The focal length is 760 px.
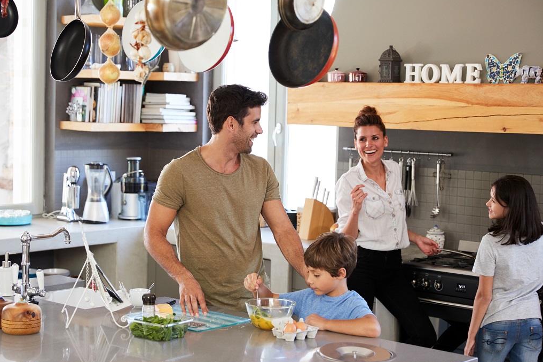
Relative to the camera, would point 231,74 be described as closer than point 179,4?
No

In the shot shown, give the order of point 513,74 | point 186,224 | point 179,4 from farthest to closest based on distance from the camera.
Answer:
point 513,74 > point 186,224 > point 179,4

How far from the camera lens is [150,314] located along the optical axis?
245 cm

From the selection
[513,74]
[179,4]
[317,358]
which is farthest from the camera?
[513,74]

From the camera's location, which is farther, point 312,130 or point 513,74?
point 312,130

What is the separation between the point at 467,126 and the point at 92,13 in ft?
8.51

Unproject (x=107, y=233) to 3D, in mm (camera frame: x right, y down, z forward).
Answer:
(-1034, 333, 4810)

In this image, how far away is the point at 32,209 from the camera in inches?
202

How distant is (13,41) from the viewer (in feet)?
16.4

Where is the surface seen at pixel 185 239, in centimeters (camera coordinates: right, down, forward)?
(-35, 23, 307)

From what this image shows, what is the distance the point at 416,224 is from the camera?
4.53m

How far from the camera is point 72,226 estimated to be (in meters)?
4.77

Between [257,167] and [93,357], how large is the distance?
123 cm

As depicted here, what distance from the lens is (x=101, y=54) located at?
16.7 ft

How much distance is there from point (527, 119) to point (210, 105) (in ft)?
5.32

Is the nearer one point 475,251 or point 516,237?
point 516,237

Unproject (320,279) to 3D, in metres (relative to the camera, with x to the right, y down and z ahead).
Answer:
(0.17, 0.33, 2.60)

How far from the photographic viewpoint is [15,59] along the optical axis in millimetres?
5027

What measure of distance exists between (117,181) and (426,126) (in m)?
2.32

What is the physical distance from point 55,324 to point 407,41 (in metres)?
2.60

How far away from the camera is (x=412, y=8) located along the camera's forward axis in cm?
424

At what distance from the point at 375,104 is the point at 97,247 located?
6.66 ft

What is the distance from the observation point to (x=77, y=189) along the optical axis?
505 cm
